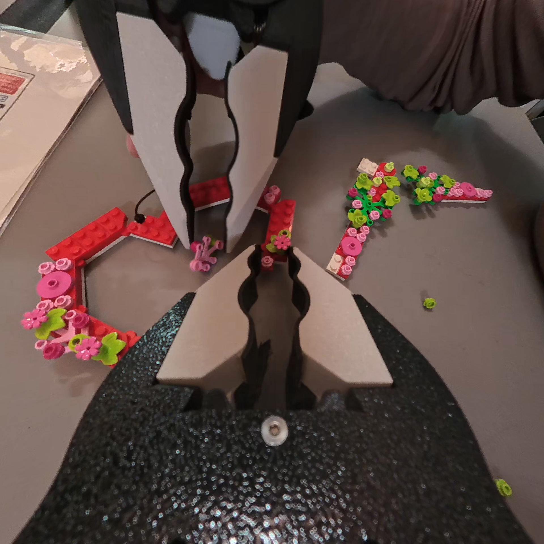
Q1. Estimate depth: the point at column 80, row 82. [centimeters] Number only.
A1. 20.5

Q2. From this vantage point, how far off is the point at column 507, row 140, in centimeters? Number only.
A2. 27.5

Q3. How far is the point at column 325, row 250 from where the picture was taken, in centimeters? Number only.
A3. 17.7

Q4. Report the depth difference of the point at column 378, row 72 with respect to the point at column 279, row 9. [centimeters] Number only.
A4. 13.6

